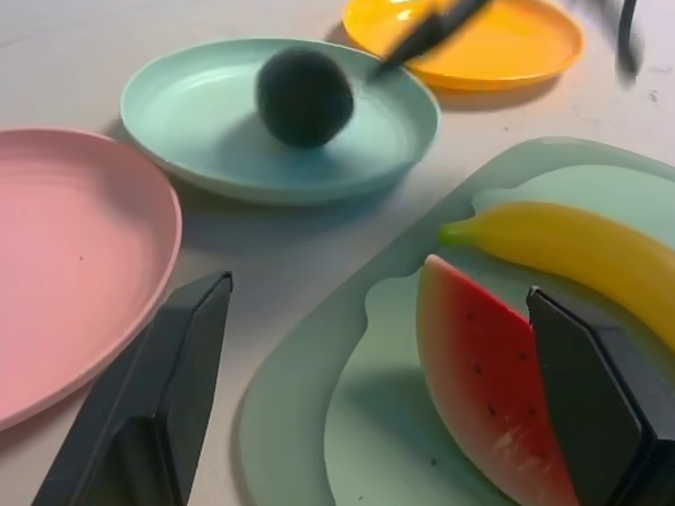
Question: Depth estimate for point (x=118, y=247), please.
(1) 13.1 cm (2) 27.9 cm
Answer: (2) 27.9 cm

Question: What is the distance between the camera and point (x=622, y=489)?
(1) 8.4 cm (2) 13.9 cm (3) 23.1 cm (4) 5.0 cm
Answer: (1) 8.4 cm

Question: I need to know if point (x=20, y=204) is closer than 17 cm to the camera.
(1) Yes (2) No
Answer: (2) No

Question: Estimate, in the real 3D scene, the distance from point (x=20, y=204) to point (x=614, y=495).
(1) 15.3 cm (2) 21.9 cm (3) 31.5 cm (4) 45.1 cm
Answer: (3) 31.5 cm

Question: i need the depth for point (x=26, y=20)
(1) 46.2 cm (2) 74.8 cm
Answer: (1) 46.2 cm

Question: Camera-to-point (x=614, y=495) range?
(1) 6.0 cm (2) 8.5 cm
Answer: (2) 8.5 cm

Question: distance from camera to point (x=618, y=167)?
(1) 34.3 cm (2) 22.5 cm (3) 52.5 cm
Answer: (1) 34.3 cm

